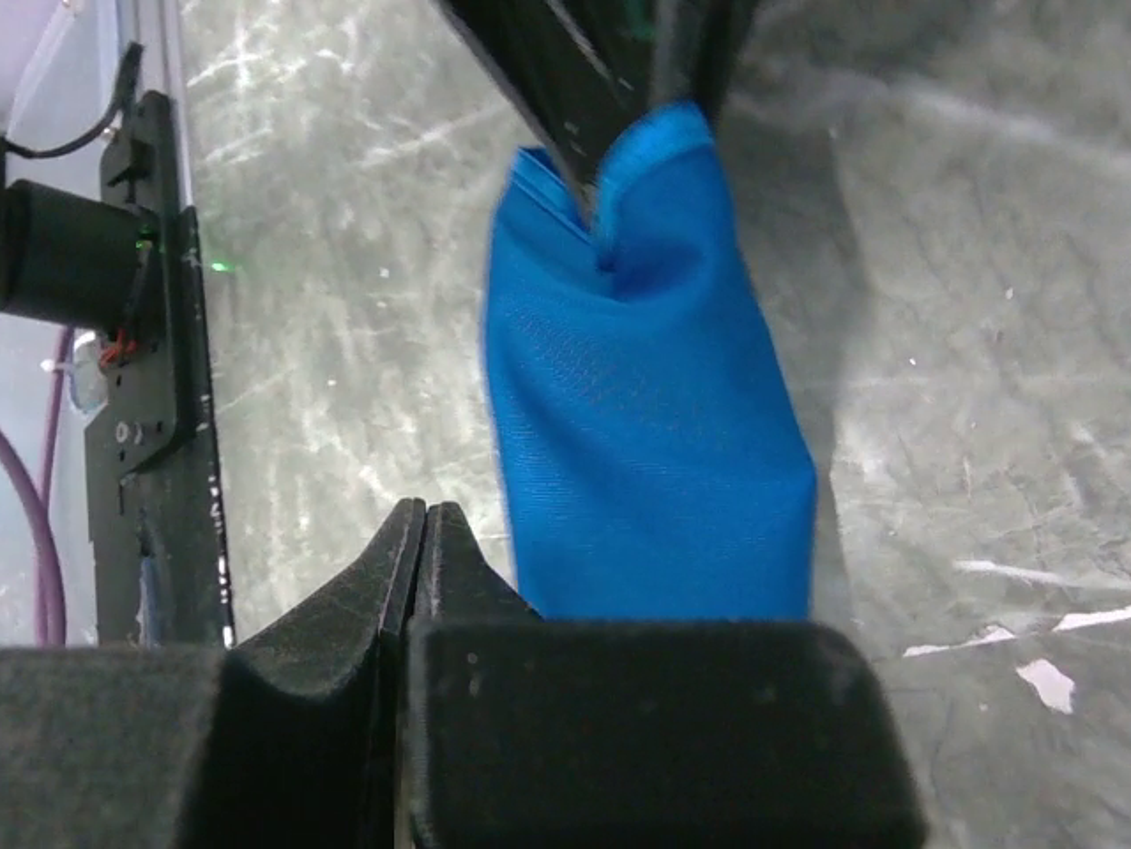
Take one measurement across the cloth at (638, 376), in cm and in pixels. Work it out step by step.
Real size ≈ 6.0 cm
Endpoints: (490, 399), (775, 356)
Apparent size = √((775 - 490)² + (399 - 356)²) = 288 px
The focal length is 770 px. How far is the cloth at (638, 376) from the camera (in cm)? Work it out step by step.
Distance from the camera = focal length × real size / apparent size = 770 × 6.0 / 288 = 16.0 cm
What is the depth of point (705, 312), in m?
0.153
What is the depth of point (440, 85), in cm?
25.7
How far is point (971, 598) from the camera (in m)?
0.138
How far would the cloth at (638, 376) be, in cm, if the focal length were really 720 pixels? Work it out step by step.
Distance from the camera = focal length × real size / apparent size = 720 × 6.0 / 288 = 15.0 cm
